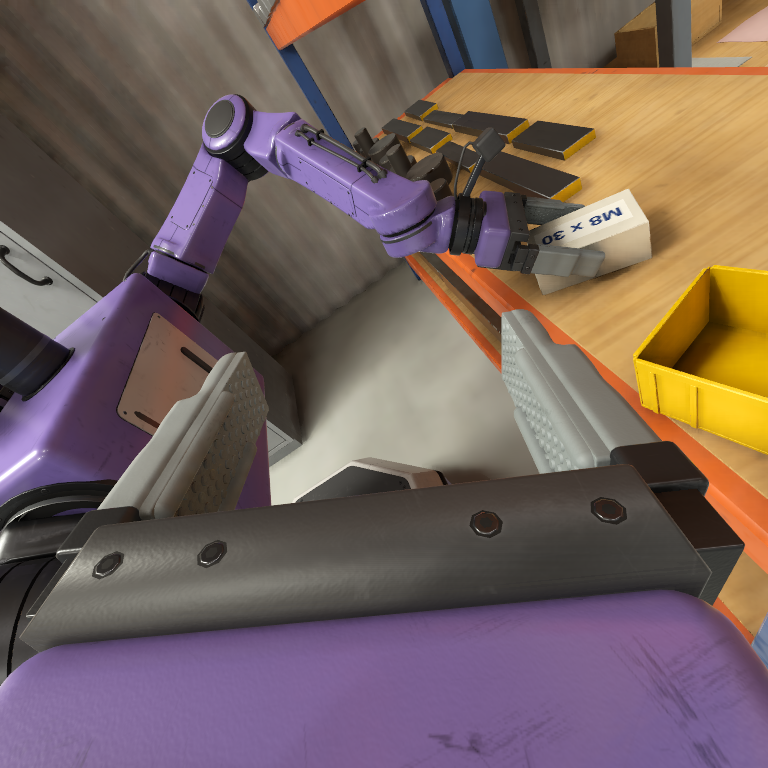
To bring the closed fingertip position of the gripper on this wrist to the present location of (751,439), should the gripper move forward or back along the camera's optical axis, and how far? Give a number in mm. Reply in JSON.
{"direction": "forward", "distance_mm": 134}

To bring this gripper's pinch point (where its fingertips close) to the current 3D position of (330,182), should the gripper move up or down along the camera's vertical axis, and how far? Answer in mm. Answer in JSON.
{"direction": "up", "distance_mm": 250}

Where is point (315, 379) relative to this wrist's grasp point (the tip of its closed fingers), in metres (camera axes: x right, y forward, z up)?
(-0.287, 1.521, 0.011)

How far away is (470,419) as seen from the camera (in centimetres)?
113.4

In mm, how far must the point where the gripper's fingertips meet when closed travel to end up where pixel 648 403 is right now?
303

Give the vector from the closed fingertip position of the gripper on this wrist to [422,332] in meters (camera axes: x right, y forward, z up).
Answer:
(0.147, 1.332, 0.186)

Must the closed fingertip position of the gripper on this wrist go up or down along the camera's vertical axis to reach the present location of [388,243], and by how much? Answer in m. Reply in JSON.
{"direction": "up", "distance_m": 0.160}

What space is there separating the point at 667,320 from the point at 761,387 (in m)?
0.089

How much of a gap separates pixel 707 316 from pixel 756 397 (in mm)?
140

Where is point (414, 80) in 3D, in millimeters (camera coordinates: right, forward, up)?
(112, 1456, 1117)

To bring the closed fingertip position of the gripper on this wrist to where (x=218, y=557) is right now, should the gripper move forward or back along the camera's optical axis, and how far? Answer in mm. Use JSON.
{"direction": "back", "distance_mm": 91}

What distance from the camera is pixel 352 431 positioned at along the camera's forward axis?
4.472 ft

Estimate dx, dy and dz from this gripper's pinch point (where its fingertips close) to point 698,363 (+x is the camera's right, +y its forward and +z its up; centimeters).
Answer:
(28.0, 19.5, 1.0)

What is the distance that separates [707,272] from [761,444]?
141 millimetres

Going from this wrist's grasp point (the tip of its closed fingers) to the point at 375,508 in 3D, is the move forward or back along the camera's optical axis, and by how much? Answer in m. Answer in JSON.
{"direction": "back", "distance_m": 0.088}

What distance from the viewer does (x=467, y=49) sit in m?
1.317

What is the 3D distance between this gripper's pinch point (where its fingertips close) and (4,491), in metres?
0.313

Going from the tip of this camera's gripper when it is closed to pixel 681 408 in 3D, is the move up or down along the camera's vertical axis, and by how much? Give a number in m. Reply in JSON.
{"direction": "down", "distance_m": 0.027}

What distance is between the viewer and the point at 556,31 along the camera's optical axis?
148.2cm

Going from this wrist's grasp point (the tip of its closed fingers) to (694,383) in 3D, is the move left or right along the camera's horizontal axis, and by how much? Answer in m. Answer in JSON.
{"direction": "right", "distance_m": 0.224}
